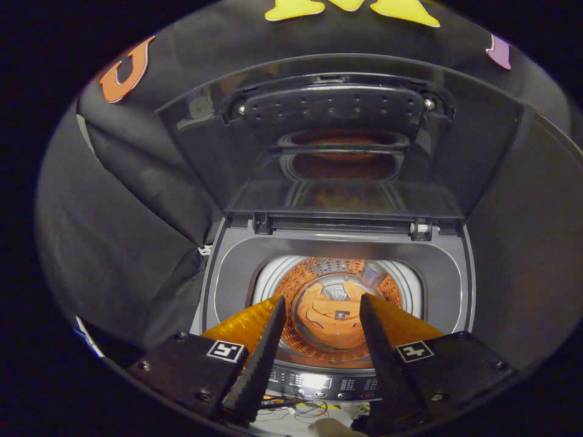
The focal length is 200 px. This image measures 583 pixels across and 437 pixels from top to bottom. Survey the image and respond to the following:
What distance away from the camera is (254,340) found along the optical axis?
84 mm

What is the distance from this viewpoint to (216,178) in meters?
0.21

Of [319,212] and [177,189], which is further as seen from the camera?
[177,189]

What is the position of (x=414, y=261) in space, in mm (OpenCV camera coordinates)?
(160, 66, 216)

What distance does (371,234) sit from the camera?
214 mm

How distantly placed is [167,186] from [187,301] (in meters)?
0.85

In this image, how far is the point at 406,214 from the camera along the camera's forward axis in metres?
0.19

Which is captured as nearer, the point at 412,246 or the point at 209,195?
the point at 412,246

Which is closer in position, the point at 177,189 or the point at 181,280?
the point at 177,189

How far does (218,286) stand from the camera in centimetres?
22.1

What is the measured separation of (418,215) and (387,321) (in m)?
0.15

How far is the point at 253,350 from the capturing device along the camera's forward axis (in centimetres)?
7.4

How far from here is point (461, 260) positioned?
16.0cm

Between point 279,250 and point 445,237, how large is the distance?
21.9cm

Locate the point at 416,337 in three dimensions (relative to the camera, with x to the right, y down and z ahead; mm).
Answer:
(60, 72, 67)

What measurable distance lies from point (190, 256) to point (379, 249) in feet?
3.59

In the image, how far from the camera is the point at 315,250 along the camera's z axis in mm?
247
